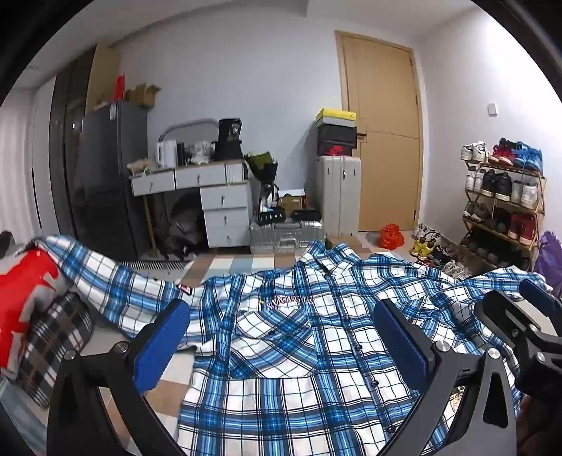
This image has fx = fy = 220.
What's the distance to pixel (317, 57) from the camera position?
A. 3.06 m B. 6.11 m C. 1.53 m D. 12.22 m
C
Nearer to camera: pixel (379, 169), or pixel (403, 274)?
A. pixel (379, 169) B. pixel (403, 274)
B
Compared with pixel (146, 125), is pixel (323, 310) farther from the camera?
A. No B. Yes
A
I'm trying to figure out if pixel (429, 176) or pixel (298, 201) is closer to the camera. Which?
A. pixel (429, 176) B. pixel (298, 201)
B
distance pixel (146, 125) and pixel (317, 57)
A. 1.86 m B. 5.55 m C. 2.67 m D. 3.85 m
A
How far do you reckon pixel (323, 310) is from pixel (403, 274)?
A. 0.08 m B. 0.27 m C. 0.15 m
B
